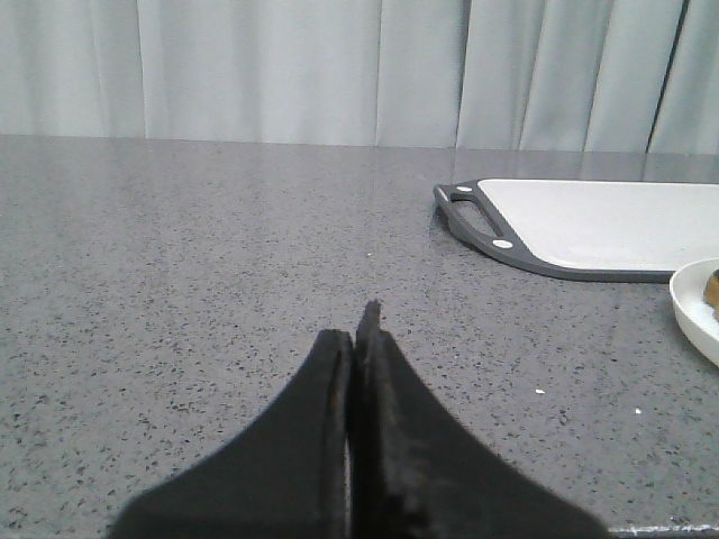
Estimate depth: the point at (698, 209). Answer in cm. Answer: Depth: 53.2 cm.
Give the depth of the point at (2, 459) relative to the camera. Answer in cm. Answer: About 21.7 cm from the camera.
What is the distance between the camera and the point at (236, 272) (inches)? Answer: It's roughly 15.0 in from the lens.
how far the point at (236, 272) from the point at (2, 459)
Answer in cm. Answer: I get 18.6 cm.
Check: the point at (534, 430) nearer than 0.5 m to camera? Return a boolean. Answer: True
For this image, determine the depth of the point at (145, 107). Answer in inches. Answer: About 29.3 in.
